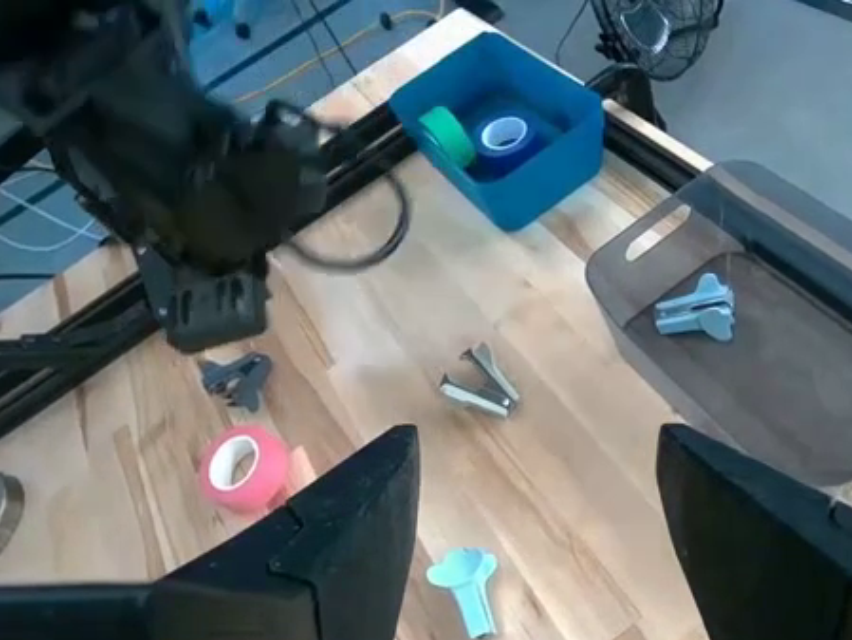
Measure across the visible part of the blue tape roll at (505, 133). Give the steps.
Physical size ≈ 5.8 cm
Opposite edges: (479, 153), (536, 128)
Size in pixels = √((536 - 479)² + (153 - 128)²) = 62 px
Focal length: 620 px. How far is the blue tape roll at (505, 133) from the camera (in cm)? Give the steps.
Depth = focal length × physical size / size in pixels = 620 × 5.8 / 62 = 58.0 cm
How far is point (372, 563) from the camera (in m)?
0.077
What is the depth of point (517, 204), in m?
0.517
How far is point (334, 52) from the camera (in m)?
2.540
